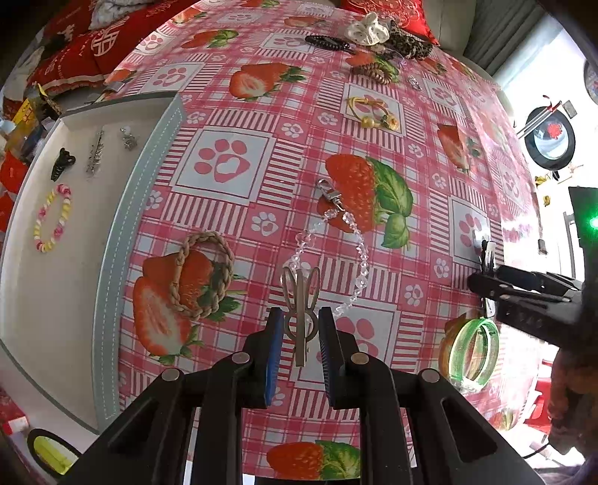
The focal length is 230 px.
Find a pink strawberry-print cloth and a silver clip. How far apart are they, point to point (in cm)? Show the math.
Pink strawberry-print cloth: at (242, 169), depth ~ 17.2 cm
Silver clip: at (331, 194), depth ~ 17.3 cm
Gap across the image ~ 7.4 cm
Depth gap = 17.3 - 17.2 = 0.1 cm
Straight-line distance = sqrt(gap across the image**2 + depth gap**2) = sqrt(7.4**2 + 0.1**2) = 7.4 cm
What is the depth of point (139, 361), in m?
0.130
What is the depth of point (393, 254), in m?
0.175
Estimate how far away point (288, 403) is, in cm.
14.1
